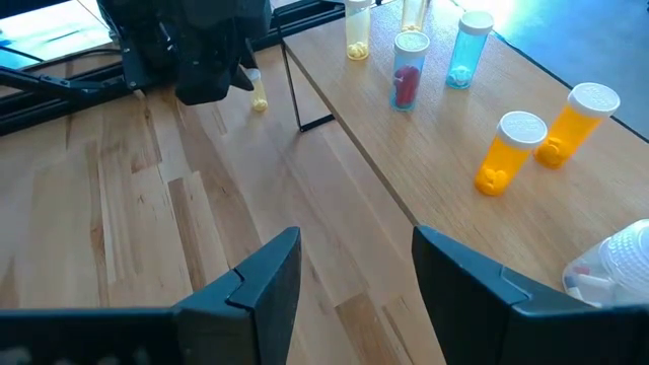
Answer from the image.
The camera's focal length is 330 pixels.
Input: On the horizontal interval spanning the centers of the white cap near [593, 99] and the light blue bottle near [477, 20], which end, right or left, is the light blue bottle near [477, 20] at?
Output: left
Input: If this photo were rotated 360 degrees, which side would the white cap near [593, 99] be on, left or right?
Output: right
